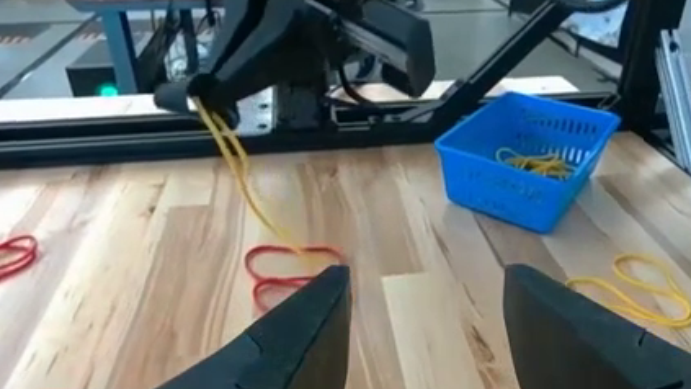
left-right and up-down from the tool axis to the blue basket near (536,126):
138 mm to the right, then 56 mm down
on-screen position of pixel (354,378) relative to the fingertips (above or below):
below
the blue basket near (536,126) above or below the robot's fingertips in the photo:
above
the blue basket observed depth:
524 mm
